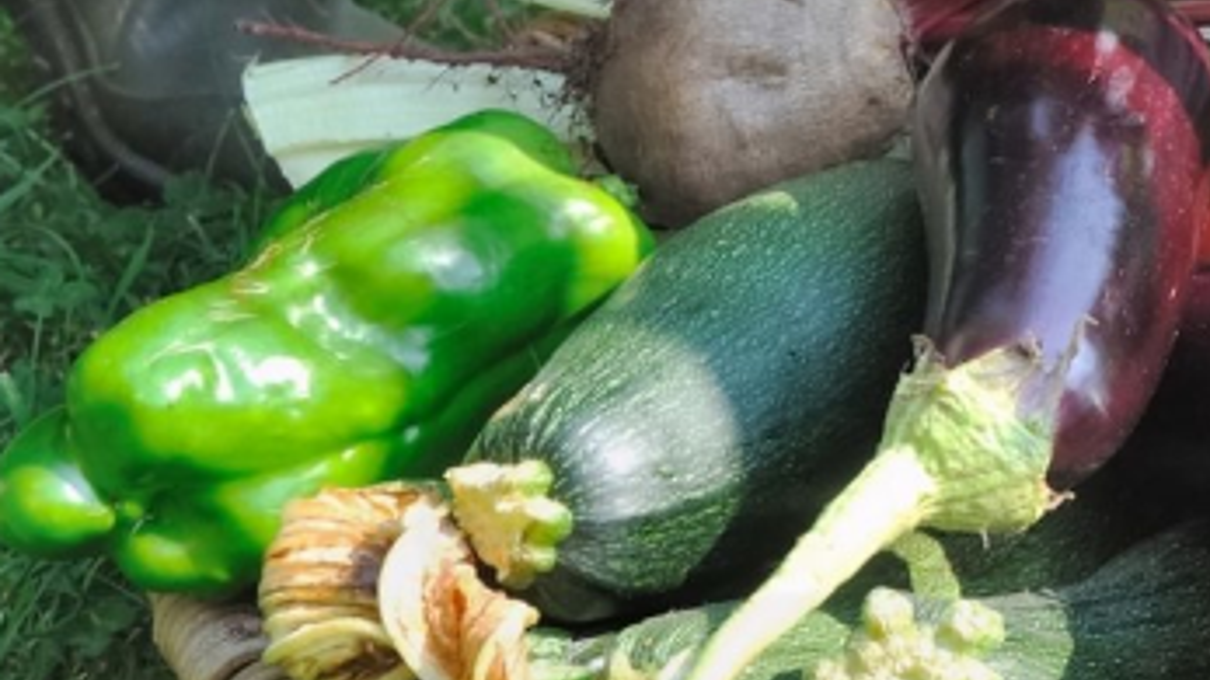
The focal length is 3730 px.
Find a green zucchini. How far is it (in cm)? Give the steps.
Location: (706, 399)
Opposite edges: (507, 584), (915, 200)
Span in the image = sqrt((915 - 507)^2 + (584 - 200)^2) = 560 px
Physical span ≈ 12.6 cm
Distance = focal length * physical span / span in the image = 3730 * 12.6 / 560 = 83.9 cm
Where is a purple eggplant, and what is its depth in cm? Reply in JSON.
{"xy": [1068, 197], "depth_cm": 83.2}
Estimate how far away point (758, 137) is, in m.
0.967
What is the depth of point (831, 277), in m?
0.869
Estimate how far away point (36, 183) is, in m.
1.194
